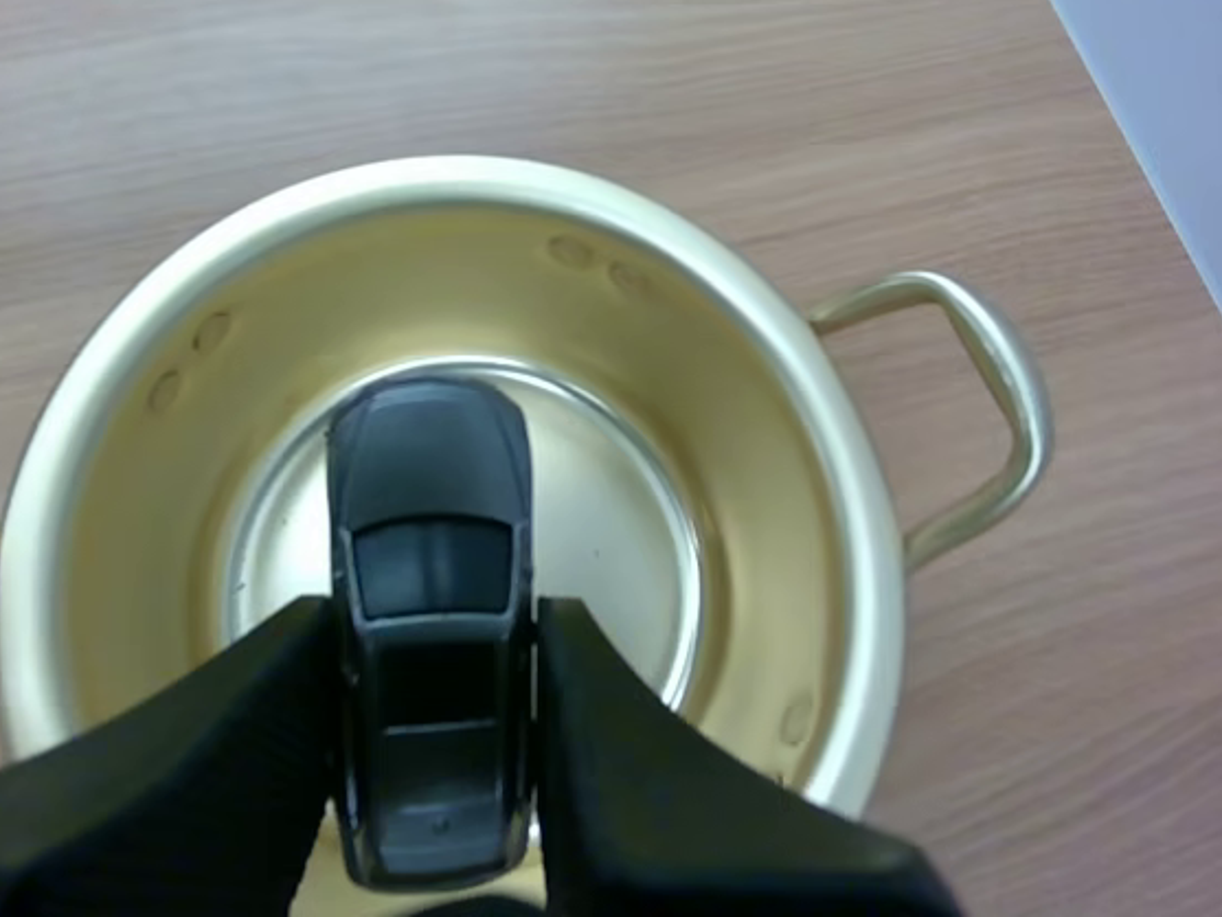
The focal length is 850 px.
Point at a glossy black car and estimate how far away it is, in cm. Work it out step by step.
Pixel: (431, 547)
Endpoints: (340, 635), (531, 630)
Size in pixels = sqrt((531 - 340)**2 + (635 - 630)**2) = 191 px
Actual size ~ 2.3 cm
Distance from the camera = focal length * actual size / size in pixels = 850 * 2.3 / 191 = 10.2 cm
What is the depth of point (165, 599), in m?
0.184
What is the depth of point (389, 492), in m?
0.106
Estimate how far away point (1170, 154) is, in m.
0.269
